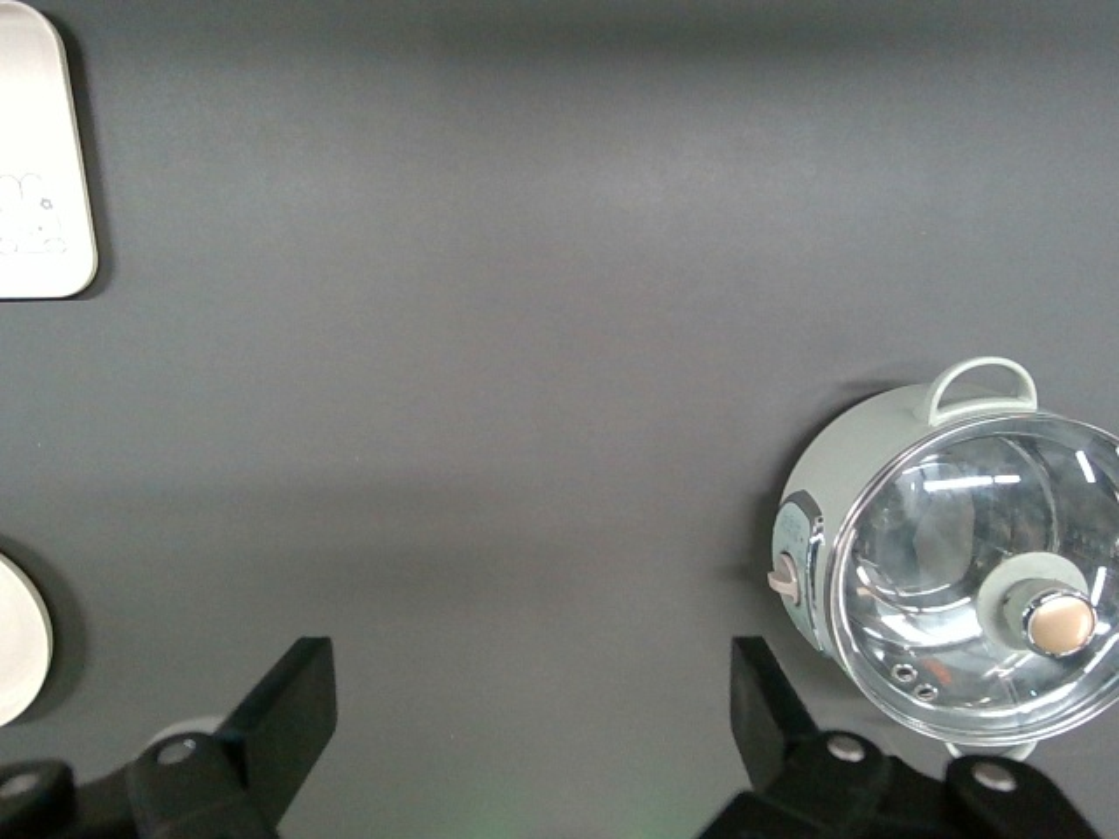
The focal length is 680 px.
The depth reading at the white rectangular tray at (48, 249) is 548mm.
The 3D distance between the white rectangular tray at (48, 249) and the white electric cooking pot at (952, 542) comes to 768mm.
